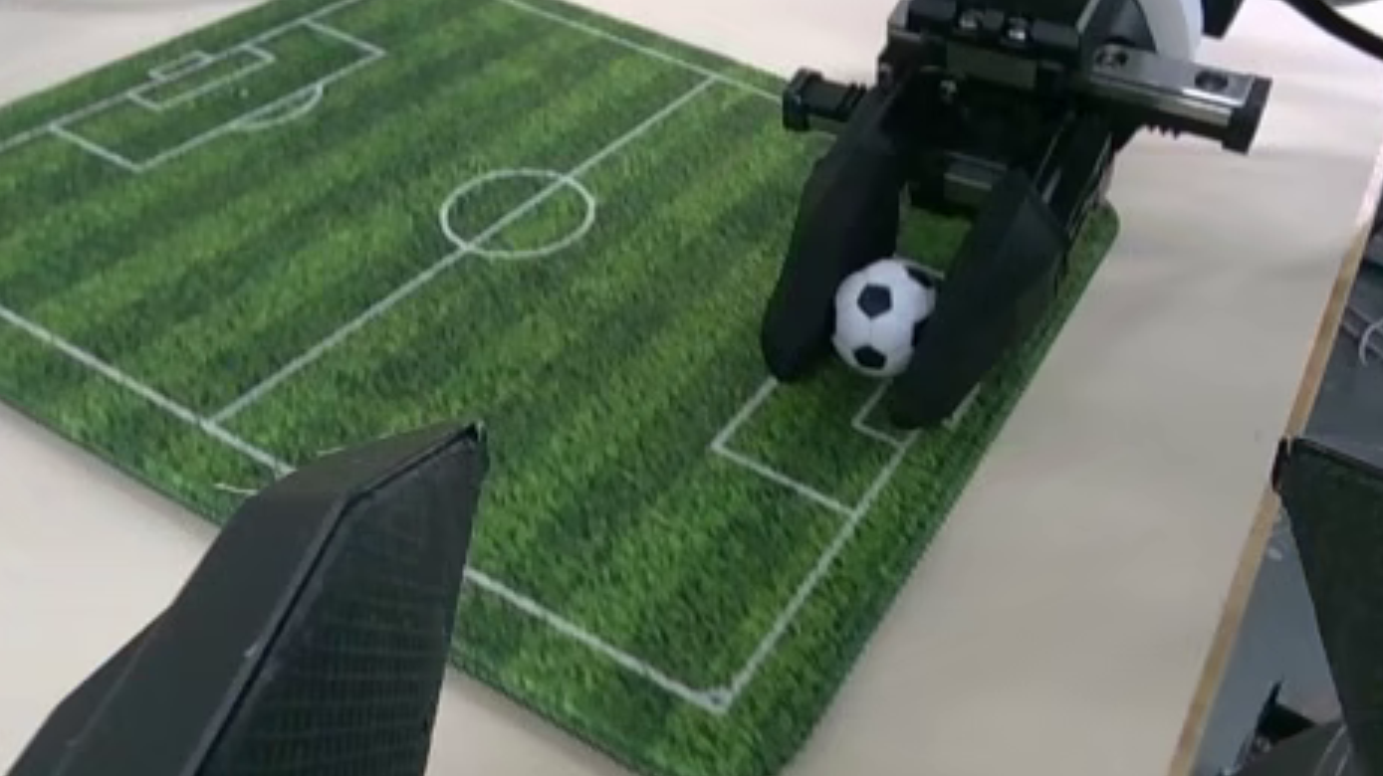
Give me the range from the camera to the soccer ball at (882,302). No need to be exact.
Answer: 23 cm
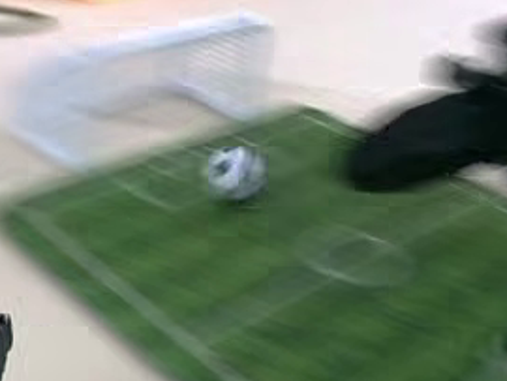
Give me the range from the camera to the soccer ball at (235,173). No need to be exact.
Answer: 32 cm
